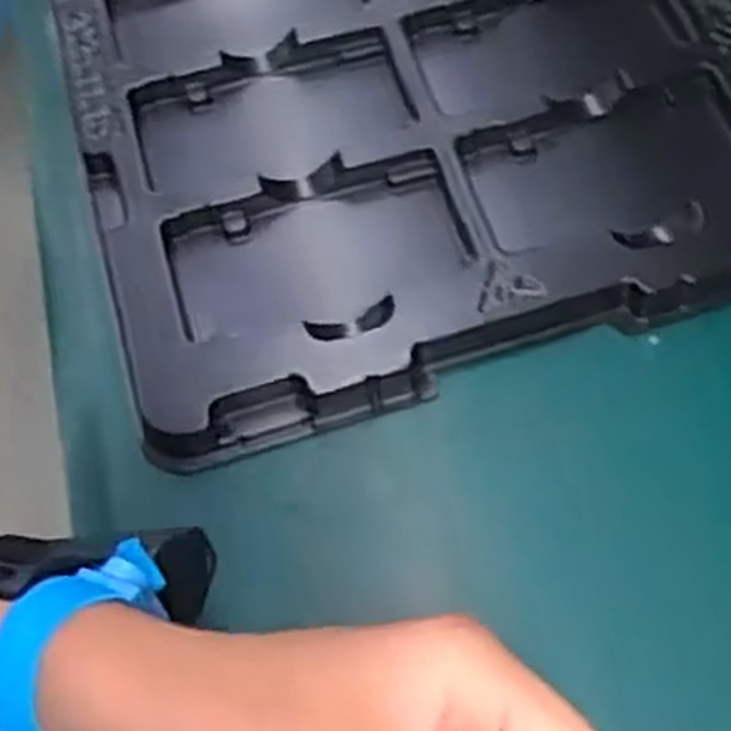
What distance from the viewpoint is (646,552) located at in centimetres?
47.9

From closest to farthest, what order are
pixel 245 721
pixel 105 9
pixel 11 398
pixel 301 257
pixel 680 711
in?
pixel 245 721, pixel 680 711, pixel 301 257, pixel 105 9, pixel 11 398

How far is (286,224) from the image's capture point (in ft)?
1.768

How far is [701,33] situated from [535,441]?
0.228 m

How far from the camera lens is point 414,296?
1.635ft

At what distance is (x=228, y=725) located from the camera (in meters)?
0.309

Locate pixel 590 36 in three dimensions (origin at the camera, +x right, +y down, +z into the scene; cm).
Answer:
(11.3, -16.5, 56.7)

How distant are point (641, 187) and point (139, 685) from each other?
0.320 meters

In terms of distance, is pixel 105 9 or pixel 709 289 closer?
pixel 709 289

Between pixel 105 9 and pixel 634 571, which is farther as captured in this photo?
pixel 105 9

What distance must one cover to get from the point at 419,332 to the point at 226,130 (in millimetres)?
153

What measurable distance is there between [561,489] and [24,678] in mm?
231

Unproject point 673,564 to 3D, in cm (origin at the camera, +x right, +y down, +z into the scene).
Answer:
(12.8, 8.2, 47.6)

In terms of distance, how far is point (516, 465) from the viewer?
19.38 inches

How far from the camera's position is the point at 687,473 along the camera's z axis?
479 mm

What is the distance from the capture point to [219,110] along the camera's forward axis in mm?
571

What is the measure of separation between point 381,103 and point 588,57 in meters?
0.104

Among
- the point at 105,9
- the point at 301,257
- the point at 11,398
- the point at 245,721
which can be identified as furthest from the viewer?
the point at 11,398

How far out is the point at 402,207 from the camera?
537 mm

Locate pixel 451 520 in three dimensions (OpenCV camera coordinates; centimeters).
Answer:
(3.7, 6.5, 49.1)

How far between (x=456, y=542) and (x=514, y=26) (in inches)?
10.57

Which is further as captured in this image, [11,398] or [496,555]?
[11,398]

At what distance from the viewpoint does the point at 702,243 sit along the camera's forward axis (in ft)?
1.636
